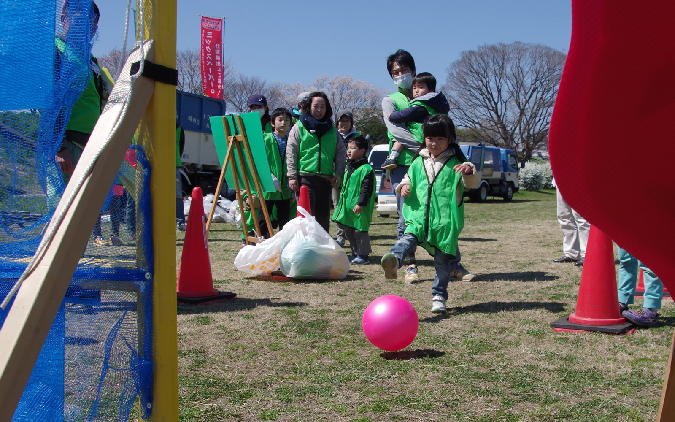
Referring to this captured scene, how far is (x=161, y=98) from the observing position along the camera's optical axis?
1490mm

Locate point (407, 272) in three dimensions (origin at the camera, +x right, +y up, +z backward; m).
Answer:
(0.65, -0.58, -5.04)

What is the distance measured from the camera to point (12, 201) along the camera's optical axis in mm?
1704

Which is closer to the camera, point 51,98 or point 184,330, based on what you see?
point 51,98

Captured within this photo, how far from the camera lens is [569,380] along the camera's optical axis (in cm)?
244

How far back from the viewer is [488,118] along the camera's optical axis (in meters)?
41.9

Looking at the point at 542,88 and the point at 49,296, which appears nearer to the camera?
the point at 49,296

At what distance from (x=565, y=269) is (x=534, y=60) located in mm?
35413

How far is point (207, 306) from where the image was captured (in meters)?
3.95

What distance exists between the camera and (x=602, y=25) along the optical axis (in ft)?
2.27

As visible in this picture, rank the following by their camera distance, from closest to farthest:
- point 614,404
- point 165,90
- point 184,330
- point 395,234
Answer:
point 165,90 → point 614,404 → point 184,330 → point 395,234

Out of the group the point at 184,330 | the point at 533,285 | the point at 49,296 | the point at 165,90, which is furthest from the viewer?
the point at 533,285

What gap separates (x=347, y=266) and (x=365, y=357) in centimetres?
236

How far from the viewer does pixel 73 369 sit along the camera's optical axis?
5.55 feet

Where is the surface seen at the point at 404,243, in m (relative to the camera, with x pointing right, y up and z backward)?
(0.46, -0.22, -3.71)

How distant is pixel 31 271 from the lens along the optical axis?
1248mm

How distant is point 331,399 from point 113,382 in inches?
36.2

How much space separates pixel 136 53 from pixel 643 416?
84.2 inches

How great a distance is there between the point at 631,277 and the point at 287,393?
95.9 inches

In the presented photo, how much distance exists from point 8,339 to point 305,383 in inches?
57.3

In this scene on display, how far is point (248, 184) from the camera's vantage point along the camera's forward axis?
19.2 feet

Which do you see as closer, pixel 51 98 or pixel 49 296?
pixel 49 296

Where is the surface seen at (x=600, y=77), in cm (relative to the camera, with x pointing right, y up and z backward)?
(34, 18, -71)
